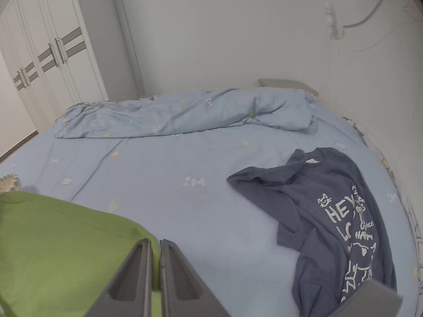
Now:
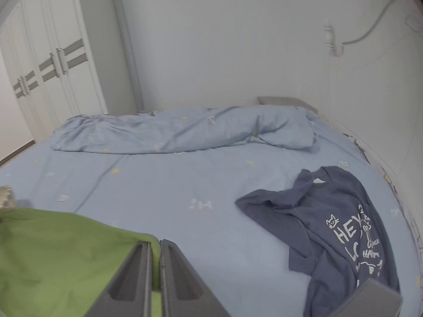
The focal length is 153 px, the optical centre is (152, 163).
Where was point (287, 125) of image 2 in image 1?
[284, 107]
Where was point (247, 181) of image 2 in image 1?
[240, 160]
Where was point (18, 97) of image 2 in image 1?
[19, 89]
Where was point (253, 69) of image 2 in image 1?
[253, 52]
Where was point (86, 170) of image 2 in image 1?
[88, 154]
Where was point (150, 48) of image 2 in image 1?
[149, 33]
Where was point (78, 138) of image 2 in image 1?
[80, 125]
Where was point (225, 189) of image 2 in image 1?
[218, 168]
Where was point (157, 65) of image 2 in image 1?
[156, 50]
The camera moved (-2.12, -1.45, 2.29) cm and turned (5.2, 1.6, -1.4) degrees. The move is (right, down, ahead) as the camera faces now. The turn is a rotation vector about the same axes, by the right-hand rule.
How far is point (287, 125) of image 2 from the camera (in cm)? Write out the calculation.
In image 1: (284, 107)
Lens distortion: too large to triangulate
Depth by eye ≈ 44.2 cm
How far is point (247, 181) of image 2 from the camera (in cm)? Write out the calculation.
In image 1: (240, 160)
Lens distortion: too large to triangulate
Depth by eye ≈ 35.4 cm
